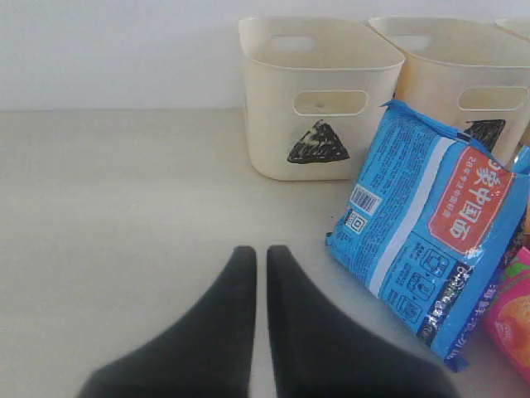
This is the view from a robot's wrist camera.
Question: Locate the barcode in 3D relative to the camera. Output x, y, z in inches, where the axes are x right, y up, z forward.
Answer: [3.3, -0.6, 13.5]

